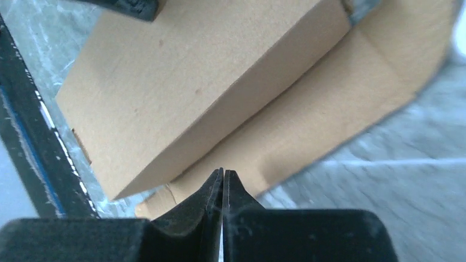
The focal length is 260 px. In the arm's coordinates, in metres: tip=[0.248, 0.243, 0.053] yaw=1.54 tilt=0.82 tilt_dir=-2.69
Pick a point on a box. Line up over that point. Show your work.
Box: at (172, 77)
Where the gripper would land: (251, 161)
Gap right in the image ≈ -0.022 m
Gap up in the image ≈ 0.054 m
Image right, in the arm's axes = (cos(yaw), sin(yaw)) = (cos(1.54), sin(1.54)) = (0.031, 1.000)
Image up, in the arm's axes = (-sin(yaw), cos(yaw)) = (-1.000, 0.031)
Move = gap right × image right + gap up × image up = -0.022 × (0.031, 1.000) + 0.054 × (-1.000, 0.031) = (-0.055, -0.020) m
Goal = tip + move = (0.248, 0.243) + (-0.055, -0.020) = (0.193, 0.223) m
Distance to move = √((-0.055)² + (-0.020)²) = 0.059 m
Lined up already (within 0.02 m)? 0.059 ≥ 0.02, so no
